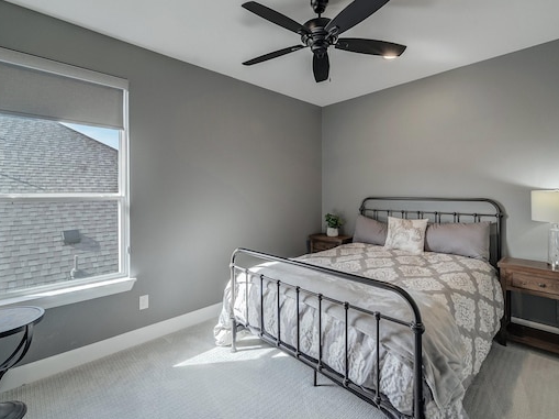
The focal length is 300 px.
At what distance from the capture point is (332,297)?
6.18 feet

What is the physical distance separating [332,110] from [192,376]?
3812mm

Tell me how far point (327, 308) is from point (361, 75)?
2.74 metres

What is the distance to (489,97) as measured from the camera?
307cm

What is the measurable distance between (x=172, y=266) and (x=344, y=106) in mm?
3183

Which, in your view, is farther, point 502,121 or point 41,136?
point 502,121

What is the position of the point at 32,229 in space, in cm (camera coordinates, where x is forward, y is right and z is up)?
(233, -185, -14)

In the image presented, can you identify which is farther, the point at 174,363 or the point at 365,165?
the point at 365,165

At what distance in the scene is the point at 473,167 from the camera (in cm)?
323

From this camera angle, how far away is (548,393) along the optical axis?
2083 millimetres

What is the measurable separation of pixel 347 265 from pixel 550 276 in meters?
1.60

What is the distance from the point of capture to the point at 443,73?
3.35 m

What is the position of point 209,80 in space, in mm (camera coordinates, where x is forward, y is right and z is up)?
(3276, -766, 1415)

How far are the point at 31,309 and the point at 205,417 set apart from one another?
136cm

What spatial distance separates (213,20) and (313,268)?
6.69 feet

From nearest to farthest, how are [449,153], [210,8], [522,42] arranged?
[210,8] → [522,42] → [449,153]

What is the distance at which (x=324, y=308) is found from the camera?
1.88 metres

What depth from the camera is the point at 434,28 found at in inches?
95.0

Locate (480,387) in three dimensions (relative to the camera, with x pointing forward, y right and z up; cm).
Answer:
(215, 140, -123)

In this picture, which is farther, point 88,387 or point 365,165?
point 365,165

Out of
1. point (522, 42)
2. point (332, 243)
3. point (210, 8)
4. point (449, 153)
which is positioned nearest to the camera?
point (210, 8)

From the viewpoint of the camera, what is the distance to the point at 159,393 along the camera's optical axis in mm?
2188

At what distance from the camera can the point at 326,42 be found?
202 cm
